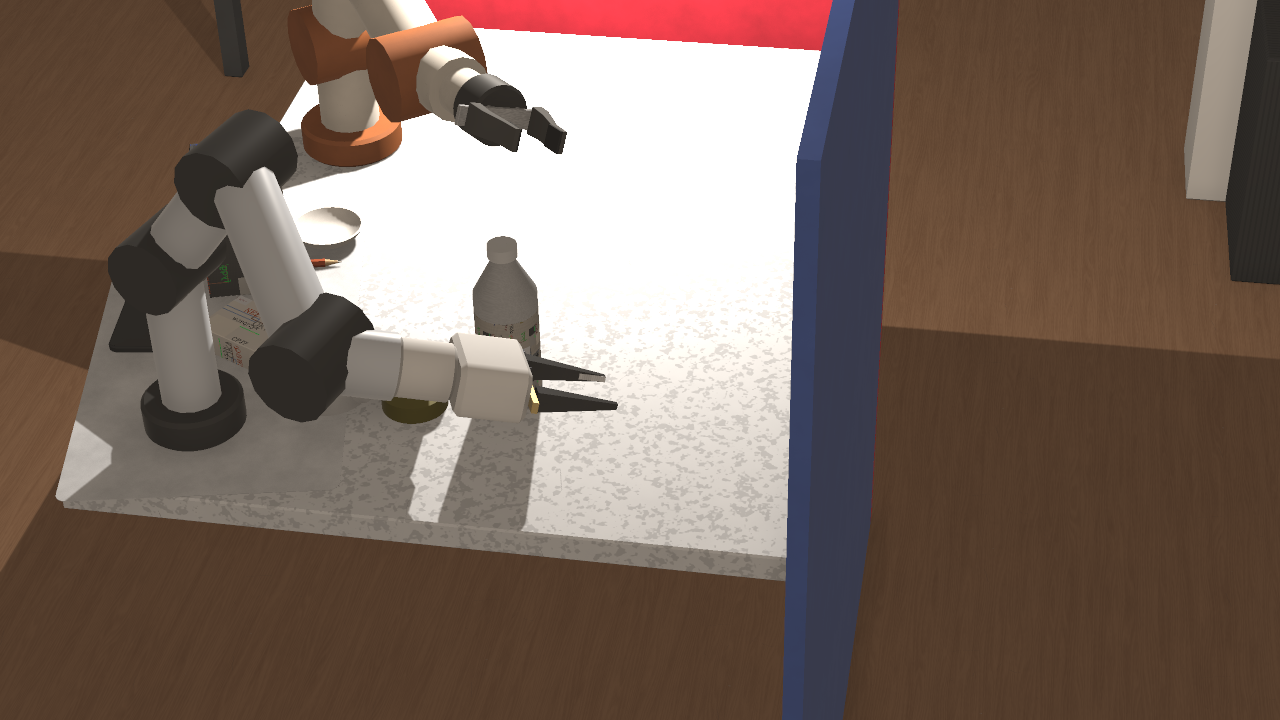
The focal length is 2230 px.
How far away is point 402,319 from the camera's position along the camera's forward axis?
2.40m

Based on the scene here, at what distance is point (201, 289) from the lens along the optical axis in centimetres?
215.6

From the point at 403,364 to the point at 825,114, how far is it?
1.367 feet

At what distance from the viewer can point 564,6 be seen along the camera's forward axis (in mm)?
2894

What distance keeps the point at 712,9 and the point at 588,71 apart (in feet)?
0.59

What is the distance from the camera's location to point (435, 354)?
1922 mm

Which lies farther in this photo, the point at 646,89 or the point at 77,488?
the point at 646,89

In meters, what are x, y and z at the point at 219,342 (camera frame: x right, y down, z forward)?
(-0.440, -0.018, 2.336)

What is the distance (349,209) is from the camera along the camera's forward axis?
8.345ft

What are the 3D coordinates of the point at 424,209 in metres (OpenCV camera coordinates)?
(-0.249, -0.174, 2.578)

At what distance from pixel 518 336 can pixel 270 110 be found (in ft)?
7.44

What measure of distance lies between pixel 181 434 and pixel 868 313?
0.92 m

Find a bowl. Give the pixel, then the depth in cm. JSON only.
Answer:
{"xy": [329, 226], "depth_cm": 254.4}

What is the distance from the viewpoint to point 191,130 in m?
4.29

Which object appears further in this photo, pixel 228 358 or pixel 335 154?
pixel 335 154

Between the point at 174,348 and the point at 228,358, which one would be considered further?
the point at 228,358

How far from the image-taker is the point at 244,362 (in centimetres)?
232.7

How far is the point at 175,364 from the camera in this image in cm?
218.0
